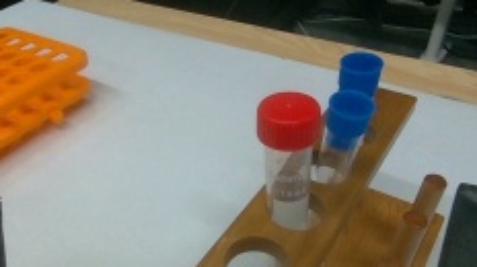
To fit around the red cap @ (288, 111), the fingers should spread 0.020 metres.
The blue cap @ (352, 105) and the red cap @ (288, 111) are 0.034 metres apart.
